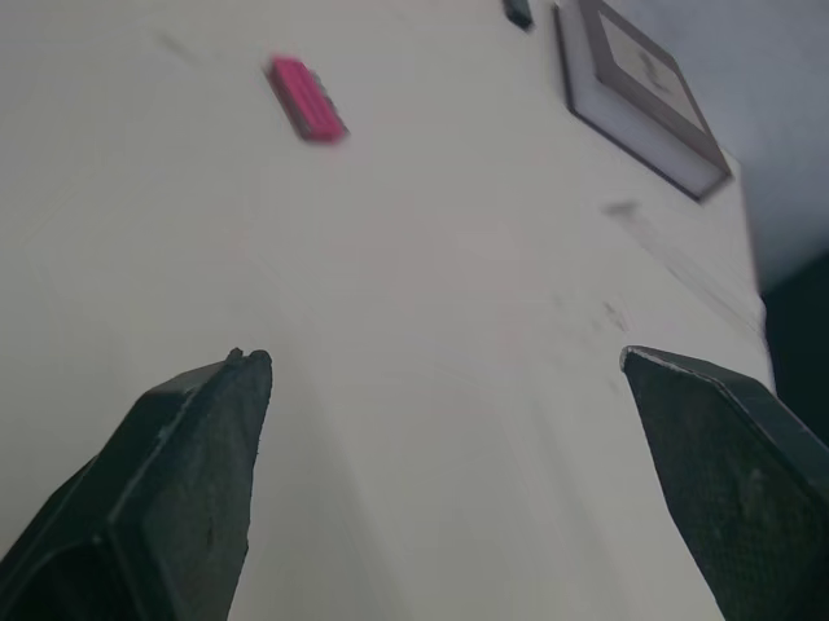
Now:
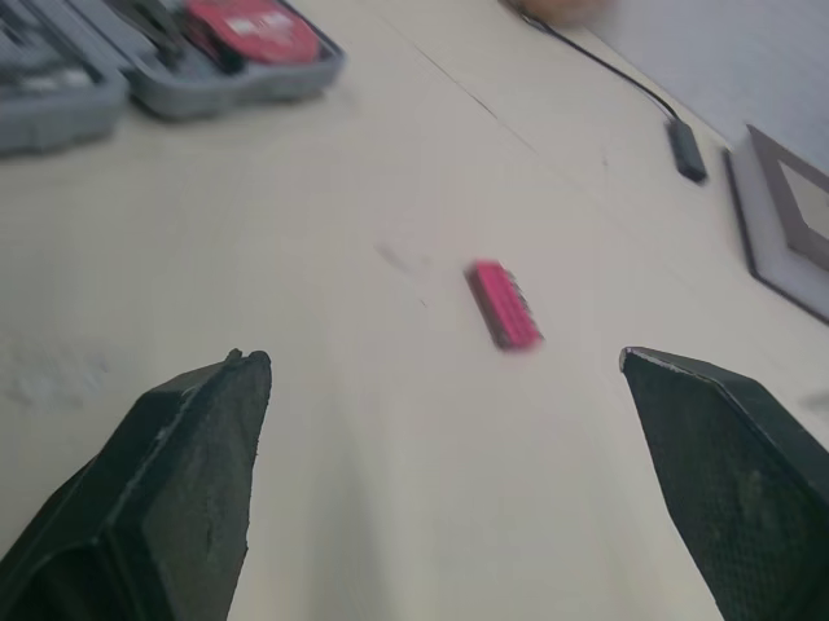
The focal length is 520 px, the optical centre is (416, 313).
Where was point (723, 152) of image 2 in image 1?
[553, 7]
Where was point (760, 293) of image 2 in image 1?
[576, 125]
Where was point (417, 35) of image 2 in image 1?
out of view
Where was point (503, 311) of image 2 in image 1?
[304, 102]
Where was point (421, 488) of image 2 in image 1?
[210, 246]
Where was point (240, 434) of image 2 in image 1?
on the gripper
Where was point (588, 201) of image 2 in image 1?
[409, 27]
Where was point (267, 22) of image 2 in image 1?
out of view
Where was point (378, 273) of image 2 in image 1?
[157, 57]
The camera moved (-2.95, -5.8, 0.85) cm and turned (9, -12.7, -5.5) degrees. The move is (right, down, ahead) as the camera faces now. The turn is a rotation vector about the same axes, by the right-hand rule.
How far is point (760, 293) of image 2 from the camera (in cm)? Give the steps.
Same point in image 1: (576, 125)
Lens distortion: small
Without the rotation = (576, 125) rotated by (-9, 12.7, 5.5) degrees = (719, 222)
Parallax in y = 222 − 293 = -71 px
Pixels from centre = 222 − 313 = -91 px
Depth = (focal length × move down − pixels from centre × move ahead) / parallax = (520 × (-5.8) − (-91) × 0.85) / (-71) = (-3016 − (-77.35)) / (-71) = -2938.65 / (-71) = 41.4 cm
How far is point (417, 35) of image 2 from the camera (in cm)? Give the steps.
Same point in image 1: out of view, so can't triangulate
Depth by eye ≈ 42.9 cm
